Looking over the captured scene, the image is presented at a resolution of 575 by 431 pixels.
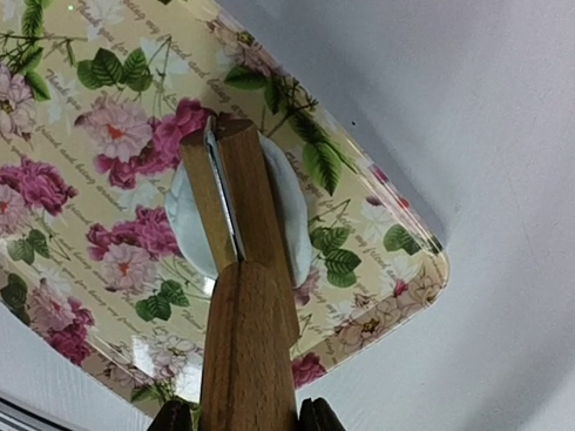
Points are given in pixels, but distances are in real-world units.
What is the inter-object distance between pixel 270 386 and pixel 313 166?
0.106 meters

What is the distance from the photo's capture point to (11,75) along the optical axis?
0.157 meters

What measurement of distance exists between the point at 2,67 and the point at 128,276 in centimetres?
12.9

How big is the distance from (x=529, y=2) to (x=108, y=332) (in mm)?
287

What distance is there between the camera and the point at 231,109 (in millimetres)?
166

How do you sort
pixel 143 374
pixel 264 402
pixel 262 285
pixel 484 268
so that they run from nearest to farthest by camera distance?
1. pixel 264 402
2. pixel 262 285
3. pixel 484 268
4. pixel 143 374

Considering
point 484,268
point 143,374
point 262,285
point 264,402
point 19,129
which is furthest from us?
point 143,374

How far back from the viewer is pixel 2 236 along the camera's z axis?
19.7 centimetres

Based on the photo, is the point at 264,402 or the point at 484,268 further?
the point at 484,268

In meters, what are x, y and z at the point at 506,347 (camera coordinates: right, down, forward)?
(0.141, 0.083, 0.225)

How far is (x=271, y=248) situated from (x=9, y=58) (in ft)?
0.511

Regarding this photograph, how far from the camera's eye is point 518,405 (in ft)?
0.825

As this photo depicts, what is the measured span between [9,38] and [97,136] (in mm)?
70

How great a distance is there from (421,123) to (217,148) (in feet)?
0.301

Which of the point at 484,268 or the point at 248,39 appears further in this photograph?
the point at 484,268

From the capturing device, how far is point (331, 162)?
0.572ft

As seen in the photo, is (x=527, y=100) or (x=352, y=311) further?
(x=352, y=311)

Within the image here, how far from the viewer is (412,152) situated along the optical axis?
174mm

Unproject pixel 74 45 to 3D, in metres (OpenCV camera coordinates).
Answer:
(-0.094, -0.077, 0.153)

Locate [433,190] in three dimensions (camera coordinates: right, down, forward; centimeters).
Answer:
(6.8, -1.1, 18.1)

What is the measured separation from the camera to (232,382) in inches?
3.50

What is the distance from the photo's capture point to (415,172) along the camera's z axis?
0.583ft

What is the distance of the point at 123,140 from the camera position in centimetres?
17.1
